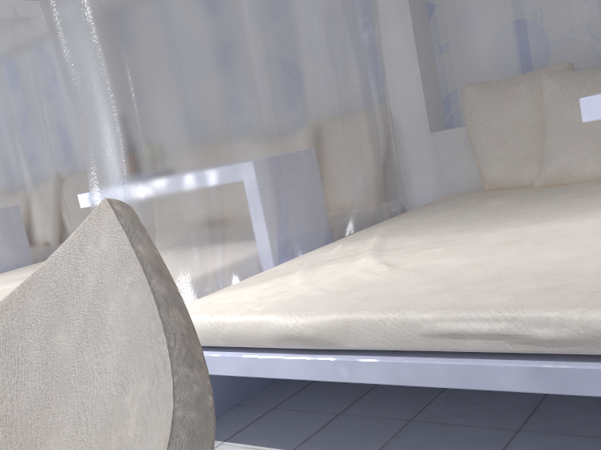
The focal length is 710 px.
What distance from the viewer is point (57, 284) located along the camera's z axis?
1044 mm

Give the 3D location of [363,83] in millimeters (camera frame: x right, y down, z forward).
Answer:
(273, -616, 3156)

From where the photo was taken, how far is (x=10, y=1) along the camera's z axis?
14.7 feet

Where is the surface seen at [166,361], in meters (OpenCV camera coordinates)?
(-0.15, 0.15, 0.76)

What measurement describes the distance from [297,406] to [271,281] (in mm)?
405

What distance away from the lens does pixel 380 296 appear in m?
1.64

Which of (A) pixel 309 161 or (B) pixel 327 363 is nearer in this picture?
(B) pixel 327 363

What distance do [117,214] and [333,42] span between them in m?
2.22

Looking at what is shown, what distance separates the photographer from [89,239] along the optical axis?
3.38 feet

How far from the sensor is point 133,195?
204 cm

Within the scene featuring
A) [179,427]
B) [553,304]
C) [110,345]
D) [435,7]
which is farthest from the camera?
[435,7]

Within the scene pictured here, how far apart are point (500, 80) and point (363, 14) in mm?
690

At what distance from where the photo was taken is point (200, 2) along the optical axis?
241 centimetres

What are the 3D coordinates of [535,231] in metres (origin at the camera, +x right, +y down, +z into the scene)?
(0.67, 0.02, 2.06)

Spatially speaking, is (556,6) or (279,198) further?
(556,6)

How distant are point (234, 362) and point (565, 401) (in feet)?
2.82

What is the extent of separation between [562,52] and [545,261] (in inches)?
76.3

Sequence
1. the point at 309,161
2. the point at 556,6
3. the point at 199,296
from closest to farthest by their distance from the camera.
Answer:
the point at 199,296, the point at 309,161, the point at 556,6

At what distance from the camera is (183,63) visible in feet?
7.49

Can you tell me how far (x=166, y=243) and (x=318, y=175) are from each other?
86cm

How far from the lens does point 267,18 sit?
2736 millimetres

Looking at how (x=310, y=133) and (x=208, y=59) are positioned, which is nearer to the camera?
(x=208, y=59)

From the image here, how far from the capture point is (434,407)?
1.96 metres
